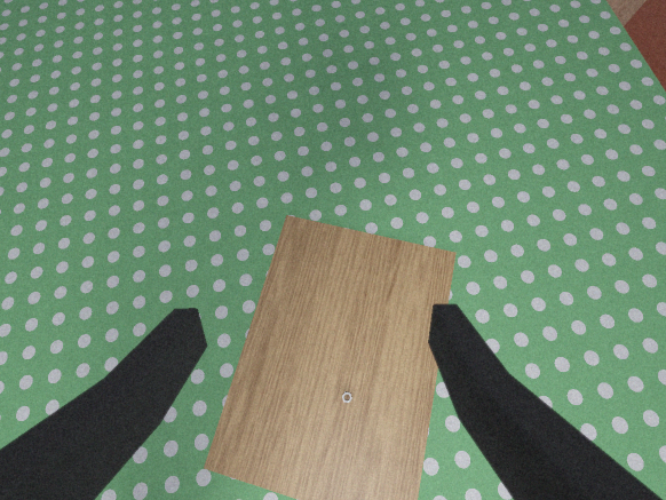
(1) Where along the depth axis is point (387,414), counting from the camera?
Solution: 30.3 cm
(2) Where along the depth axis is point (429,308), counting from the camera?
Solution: 33.2 cm
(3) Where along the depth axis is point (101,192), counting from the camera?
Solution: 41.4 cm
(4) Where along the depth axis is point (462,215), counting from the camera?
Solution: 36.6 cm
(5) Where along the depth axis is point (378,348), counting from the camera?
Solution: 32.3 cm
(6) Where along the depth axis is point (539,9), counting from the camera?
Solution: 45.9 cm
